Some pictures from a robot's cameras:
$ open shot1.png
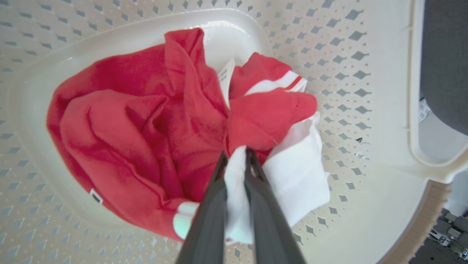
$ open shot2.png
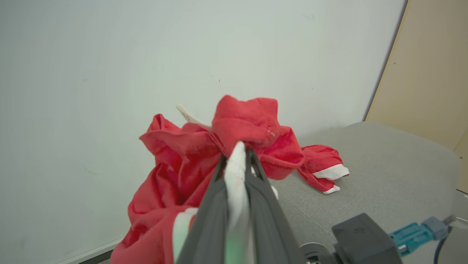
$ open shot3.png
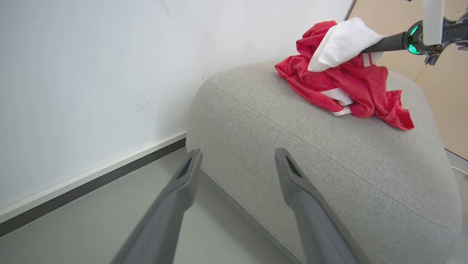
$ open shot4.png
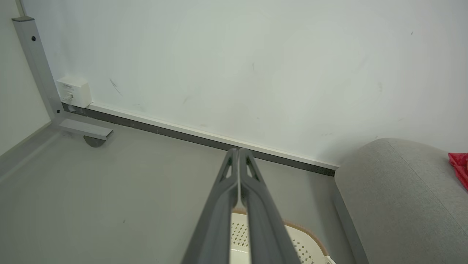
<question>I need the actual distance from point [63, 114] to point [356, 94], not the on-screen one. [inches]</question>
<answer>39.5</answer>
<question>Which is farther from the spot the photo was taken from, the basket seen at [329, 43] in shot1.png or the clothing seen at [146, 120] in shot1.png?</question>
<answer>clothing</answer>
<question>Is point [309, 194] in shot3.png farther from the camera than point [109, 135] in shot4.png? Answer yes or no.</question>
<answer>No</answer>
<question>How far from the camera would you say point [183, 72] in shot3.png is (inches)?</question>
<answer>19.7</answer>
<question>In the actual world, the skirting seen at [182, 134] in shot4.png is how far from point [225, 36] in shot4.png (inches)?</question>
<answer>16.2</answer>
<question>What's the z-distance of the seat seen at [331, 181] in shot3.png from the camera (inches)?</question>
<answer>10.8</answer>
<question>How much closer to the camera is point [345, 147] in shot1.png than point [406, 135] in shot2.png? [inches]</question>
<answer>28.6</answer>
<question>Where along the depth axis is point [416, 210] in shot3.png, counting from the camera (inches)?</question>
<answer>9.3</answer>
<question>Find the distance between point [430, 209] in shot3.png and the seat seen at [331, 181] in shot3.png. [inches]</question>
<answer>5.4</answer>
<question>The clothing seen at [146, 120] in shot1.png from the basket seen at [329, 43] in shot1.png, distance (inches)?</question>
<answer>5.7</answer>
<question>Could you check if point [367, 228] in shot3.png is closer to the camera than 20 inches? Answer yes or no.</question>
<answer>Yes</answer>
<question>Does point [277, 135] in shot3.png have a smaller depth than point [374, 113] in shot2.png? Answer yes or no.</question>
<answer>Yes</answer>
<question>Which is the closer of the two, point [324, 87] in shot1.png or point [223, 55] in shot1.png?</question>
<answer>point [324, 87] in shot1.png</answer>
